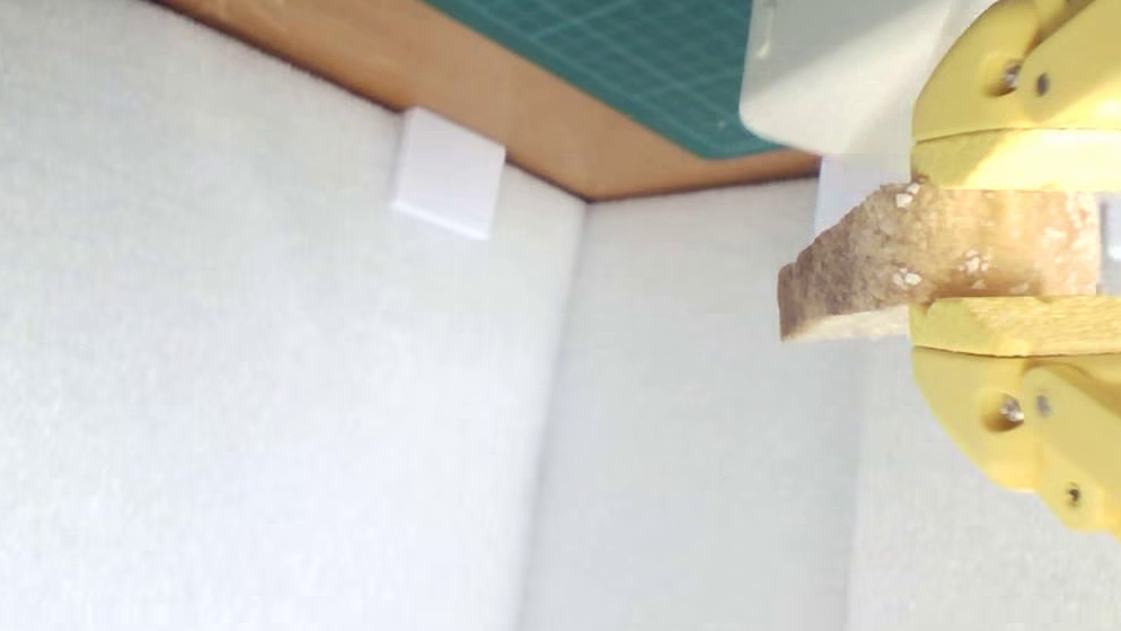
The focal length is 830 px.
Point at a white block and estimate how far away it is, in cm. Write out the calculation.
Location: (450, 159)
Endpoints: (436, 224), (456, 124)
Size in pixels = √((456 - 436)² + (224 - 124)²) = 102 px
True size ≈ 6.6 cm
Distance from the camera = focal length · true size / size in pixels = 830 · 6.6 / 102 = 53.7 cm
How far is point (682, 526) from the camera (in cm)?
49.6
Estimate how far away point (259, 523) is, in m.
0.448
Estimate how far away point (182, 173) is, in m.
0.436
